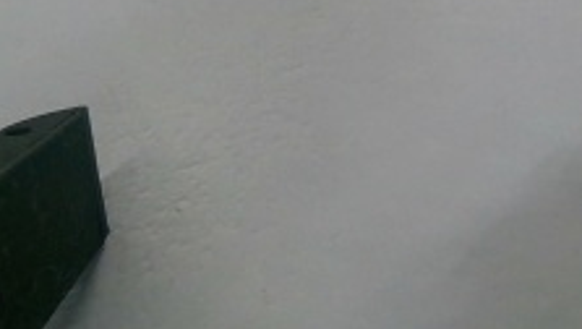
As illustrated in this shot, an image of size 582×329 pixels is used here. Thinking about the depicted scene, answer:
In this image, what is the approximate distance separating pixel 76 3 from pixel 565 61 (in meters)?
0.100

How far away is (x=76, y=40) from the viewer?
0.114 meters

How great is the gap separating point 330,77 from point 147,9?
0.132 ft

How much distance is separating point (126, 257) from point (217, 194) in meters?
0.018

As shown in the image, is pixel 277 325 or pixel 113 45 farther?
pixel 113 45

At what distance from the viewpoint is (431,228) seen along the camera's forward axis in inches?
3.82

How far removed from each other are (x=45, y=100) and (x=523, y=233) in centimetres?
9.1

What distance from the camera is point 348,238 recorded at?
9.7cm

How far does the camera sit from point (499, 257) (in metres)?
0.095

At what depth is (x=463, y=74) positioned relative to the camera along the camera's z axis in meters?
0.109

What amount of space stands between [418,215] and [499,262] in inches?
0.62

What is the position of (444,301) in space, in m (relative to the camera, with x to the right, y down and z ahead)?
(0.026, 0.023, 0.092)

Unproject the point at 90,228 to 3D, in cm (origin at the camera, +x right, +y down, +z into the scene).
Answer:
(-3.0, 0.9, 8.7)

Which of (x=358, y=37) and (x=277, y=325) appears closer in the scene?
(x=277, y=325)

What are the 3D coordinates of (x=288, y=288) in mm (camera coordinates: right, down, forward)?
(0, 20, 94)

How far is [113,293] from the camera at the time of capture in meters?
0.095

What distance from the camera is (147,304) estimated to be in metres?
0.094

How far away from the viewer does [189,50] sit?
0.370ft

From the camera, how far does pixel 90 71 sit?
11.1 cm
